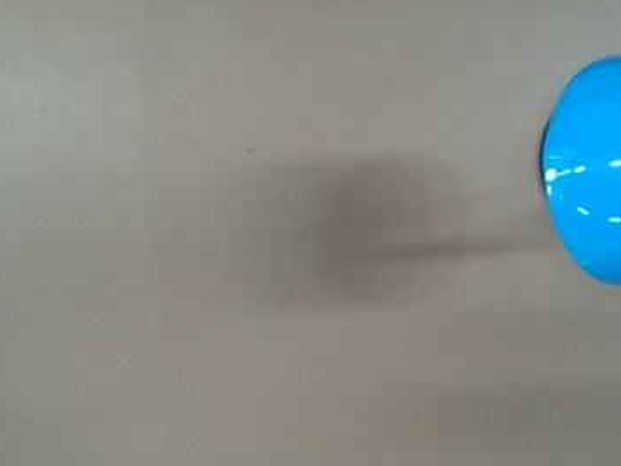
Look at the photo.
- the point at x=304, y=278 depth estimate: 22.4 inches
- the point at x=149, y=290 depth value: 22.2 inches
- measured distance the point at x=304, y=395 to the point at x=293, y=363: 1.2 inches
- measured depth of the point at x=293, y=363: 22.6 inches
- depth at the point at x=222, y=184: 22.0 inches
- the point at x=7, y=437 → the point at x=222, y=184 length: 11.4 inches
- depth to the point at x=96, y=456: 22.6 inches
